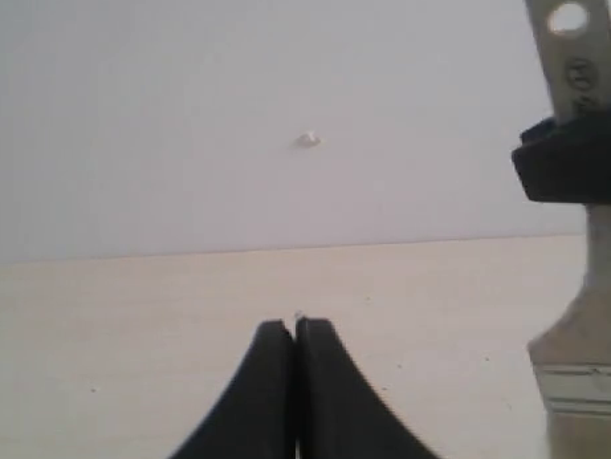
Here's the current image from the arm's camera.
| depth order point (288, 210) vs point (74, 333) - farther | Point (288, 210) |
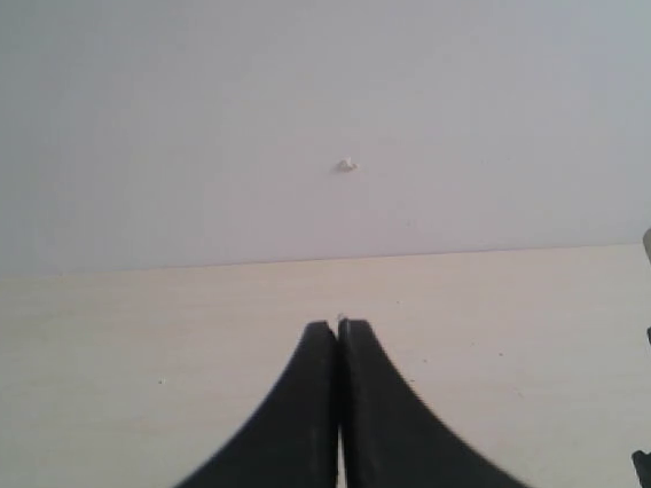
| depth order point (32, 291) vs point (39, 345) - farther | Point (32, 291) |
